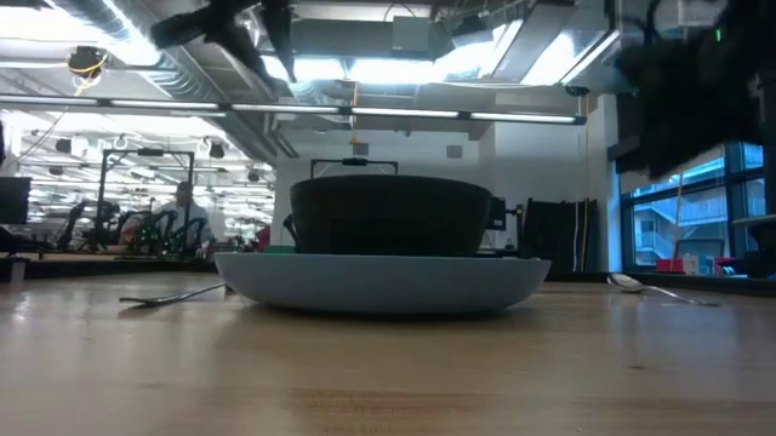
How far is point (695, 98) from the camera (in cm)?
36.2
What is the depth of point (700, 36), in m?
0.386
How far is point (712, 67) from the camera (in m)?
0.361
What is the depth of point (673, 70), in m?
0.330
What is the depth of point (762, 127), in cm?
38.8
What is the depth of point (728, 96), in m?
0.383
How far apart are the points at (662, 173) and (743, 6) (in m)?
0.157
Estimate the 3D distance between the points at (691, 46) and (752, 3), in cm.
5.1
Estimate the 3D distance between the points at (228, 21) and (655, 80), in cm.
45.2
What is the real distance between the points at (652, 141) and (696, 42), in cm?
10.4
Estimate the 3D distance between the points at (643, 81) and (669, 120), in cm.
9.2
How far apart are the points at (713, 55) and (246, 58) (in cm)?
43.9
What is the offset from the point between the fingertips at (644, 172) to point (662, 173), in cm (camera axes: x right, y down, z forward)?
1.7, 0.2, -0.2
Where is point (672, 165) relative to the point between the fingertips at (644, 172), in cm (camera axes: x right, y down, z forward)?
2.2, -0.6, -1.1
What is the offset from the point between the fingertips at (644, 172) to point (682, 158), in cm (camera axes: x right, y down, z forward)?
2.8, -1.3, -1.6
